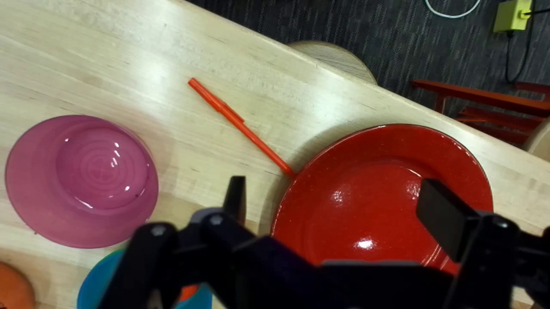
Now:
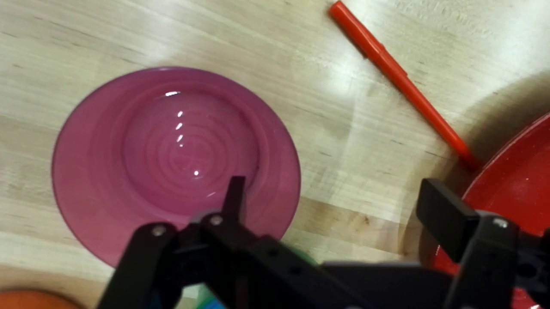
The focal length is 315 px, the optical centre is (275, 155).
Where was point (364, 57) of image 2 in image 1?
[215, 110]
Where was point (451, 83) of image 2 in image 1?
[275, 127]
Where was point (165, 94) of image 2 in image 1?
[86, 129]
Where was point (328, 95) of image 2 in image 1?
[193, 132]
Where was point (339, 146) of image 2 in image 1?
[204, 165]
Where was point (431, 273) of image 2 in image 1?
on the gripper
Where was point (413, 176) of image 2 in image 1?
[259, 187]
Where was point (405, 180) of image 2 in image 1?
[253, 190]
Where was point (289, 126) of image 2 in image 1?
[169, 151]
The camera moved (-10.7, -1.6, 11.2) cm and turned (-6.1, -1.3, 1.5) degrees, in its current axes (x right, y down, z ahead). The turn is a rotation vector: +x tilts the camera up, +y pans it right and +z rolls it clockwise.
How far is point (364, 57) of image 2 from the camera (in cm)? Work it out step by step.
In image 1: (215, 110)
Lens distortion: small
Corrected for the turn = (215, 110) rotated by (6.1, 1.3, -1.5) degrees = (220, 77)
Shift in x = 220 - 364 = -144 px
Pixels from centre = 220 - 275 = -55 px
Depth = (focal length · move right - pixels from centre · move ahead) / shift = (315 · (-10.7) - (-55) · 11.2) / (-144) = (-3370.5 - (-616)) / (-144) = -2754.5 / (-144) = 19.1 cm
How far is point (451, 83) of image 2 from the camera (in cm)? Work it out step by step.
In image 1: (275, 127)
Lens distortion: small
Corrected for the turn = (275, 127) rotated by (6.1, 1.3, -1.5) degrees = (281, 93)
Shift in x = 281 - 451 = -170 px
Pixels from centre = 281 - 275 = 6 px
Depth = (focal length · move right - pixels from centre · move ahead) / shift = (315 · (-10.7) - 6 · 11.2) / (-170) = (-3370.5 - 67.2) / (-170) = -3437.7 / (-170) = 20.2 cm
